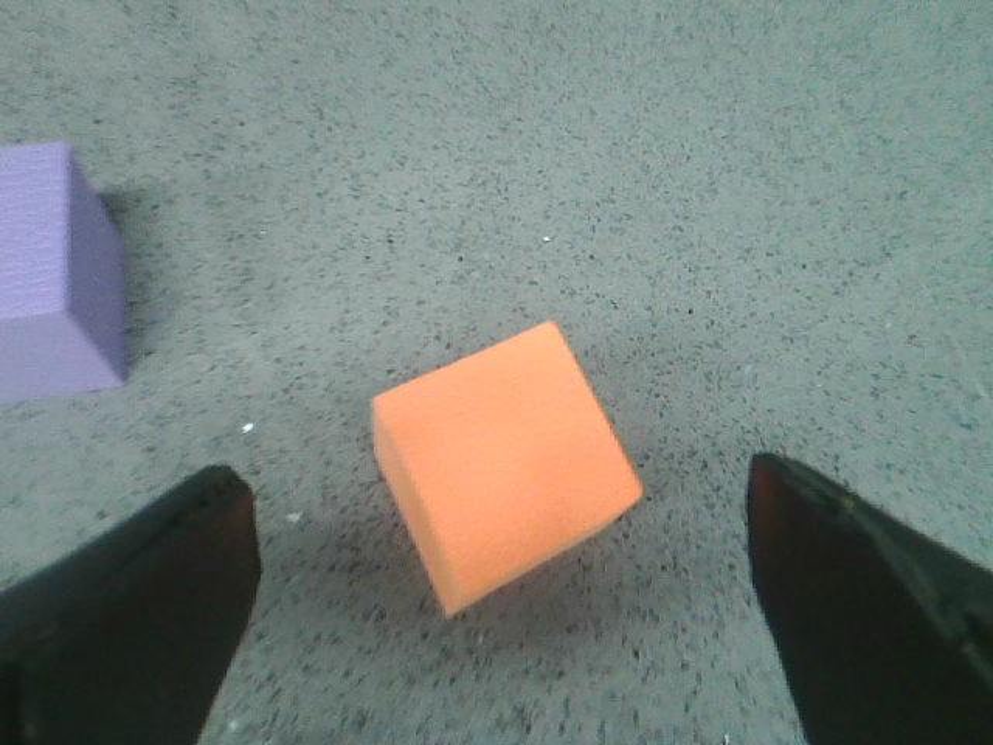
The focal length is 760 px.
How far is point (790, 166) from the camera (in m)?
0.342
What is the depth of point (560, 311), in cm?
29.8
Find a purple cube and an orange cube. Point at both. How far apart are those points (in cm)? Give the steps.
Purple cube: pixel (59, 241), depth ≈ 21.8 cm
Orange cube: pixel (505, 464), depth ≈ 20.7 cm
Difference across the image ≈ 14.1 cm
Depth difference = 21.8 − 20.7 = 1.1 cm
Straight-line distance = √(difference across the image² + depth difference²) = √(14.1² + 1.1²) = 14.1 cm
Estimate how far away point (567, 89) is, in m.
0.345
